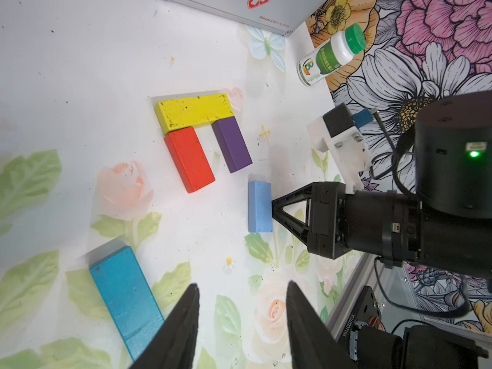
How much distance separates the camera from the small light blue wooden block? 262 mm
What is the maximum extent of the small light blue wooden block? 61 mm
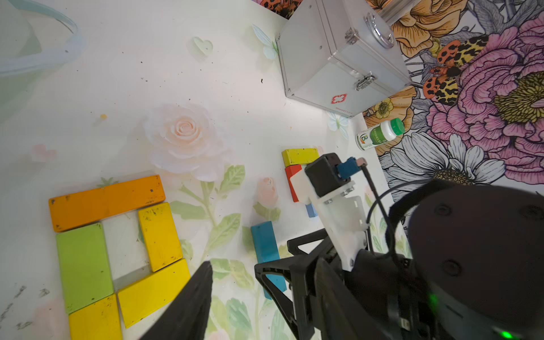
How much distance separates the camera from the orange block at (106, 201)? 185 mm
